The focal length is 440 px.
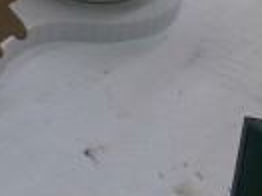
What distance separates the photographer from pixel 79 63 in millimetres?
294

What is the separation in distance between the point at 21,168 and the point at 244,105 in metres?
0.15

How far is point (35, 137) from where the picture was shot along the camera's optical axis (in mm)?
231

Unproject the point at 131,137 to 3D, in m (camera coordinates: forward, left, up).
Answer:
(0.248, 0.001, -0.022)

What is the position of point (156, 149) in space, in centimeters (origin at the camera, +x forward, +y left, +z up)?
(24.6, -1.3, -2.8)

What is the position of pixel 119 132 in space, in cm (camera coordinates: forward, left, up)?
(24.9, 0.7, -2.0)

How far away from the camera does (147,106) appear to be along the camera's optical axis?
27.3 centimetres

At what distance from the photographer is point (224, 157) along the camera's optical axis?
0.25 metres

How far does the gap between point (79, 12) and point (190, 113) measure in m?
0.11

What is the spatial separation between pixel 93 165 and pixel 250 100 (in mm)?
124

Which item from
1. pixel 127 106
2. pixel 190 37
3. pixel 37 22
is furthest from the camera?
pixel 190 37

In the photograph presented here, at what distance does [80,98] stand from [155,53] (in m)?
0.08

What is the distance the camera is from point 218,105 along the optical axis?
289 mm

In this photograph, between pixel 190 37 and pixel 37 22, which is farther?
pixel 190 37

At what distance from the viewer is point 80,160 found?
0.742 feet

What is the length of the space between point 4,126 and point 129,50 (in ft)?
0.39

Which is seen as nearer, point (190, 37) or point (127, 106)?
point (127, 106)

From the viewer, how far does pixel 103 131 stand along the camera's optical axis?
9.73 inches

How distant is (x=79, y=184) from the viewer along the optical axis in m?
0.21

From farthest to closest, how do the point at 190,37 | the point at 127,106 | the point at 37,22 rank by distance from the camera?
the point at 190,37 → the point at 37,22 → the point at 127,106

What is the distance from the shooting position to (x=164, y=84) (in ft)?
0.96

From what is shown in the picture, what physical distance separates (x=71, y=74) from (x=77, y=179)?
8.7 cm
